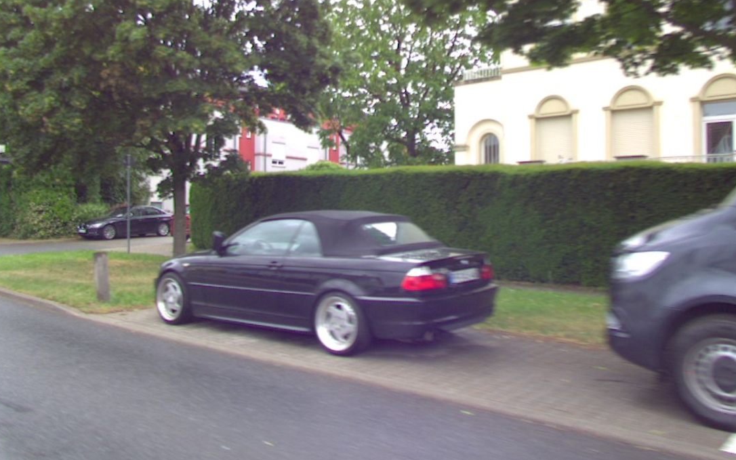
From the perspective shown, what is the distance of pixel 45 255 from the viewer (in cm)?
1903

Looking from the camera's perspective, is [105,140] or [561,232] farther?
[105,140]

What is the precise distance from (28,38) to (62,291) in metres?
5.33

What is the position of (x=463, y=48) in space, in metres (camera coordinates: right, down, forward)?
(4.25, -7.85, 29.77)

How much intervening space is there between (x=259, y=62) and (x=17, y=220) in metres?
20.7

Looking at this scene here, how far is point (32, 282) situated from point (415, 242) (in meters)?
7.81

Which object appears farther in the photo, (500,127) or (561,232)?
(500,127)

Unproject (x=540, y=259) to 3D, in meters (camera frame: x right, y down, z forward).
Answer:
(3.40, 0.55, 13.45)

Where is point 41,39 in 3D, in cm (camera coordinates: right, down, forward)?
(-628, -356, 1267)

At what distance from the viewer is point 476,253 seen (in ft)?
22.1

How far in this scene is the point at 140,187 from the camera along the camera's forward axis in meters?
36.6

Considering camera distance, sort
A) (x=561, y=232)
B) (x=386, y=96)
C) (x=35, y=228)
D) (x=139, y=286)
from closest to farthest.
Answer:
1. (x=139, y=286)
2. (x=561, y=232)
3. (x=35, y=228)
4. (x=386, y=96)

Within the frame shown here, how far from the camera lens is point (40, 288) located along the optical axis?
10798 mm

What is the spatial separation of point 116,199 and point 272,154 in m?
15.4

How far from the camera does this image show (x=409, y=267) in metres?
6.10

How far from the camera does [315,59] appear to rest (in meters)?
14.4

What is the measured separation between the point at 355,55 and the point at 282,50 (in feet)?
6.37

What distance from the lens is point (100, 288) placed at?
1057 centimetres

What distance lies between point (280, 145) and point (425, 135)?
17454 millimetres

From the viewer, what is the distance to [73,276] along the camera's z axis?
12973mm

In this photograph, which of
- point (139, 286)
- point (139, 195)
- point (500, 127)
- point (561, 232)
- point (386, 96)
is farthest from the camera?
point (139, 195)

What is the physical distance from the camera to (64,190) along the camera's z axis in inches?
1180

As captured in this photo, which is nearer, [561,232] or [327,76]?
[561,232]
